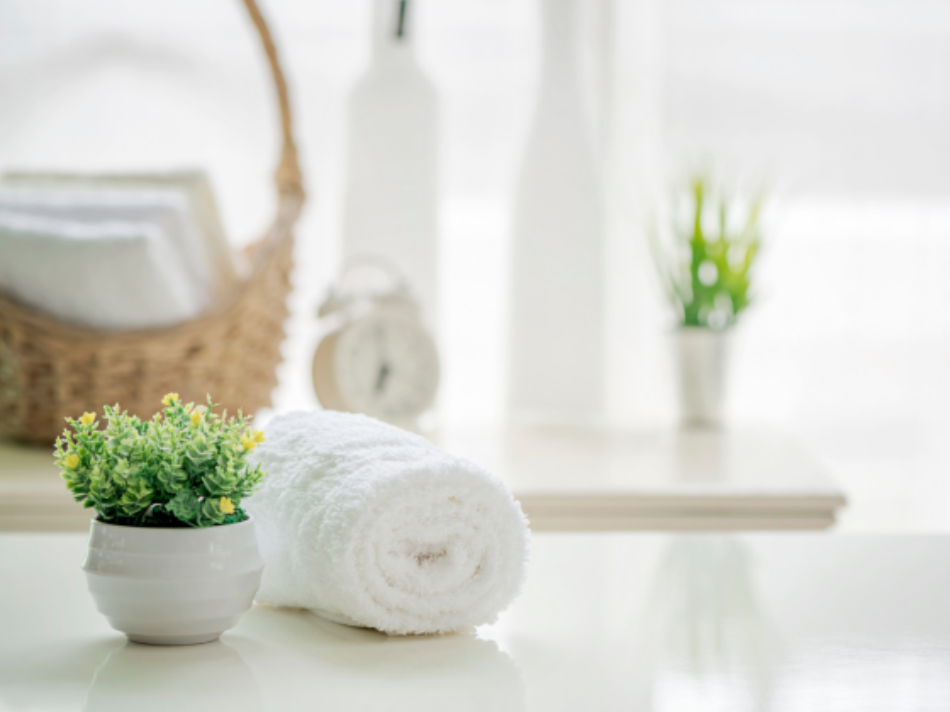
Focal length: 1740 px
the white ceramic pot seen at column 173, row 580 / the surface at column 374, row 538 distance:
4 inches
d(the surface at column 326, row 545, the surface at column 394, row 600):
2 inches
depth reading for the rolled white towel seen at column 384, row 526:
37 inches
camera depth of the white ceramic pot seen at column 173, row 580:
36 inches
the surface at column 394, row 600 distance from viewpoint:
37 inches
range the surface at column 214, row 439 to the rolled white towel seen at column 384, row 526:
4 inches
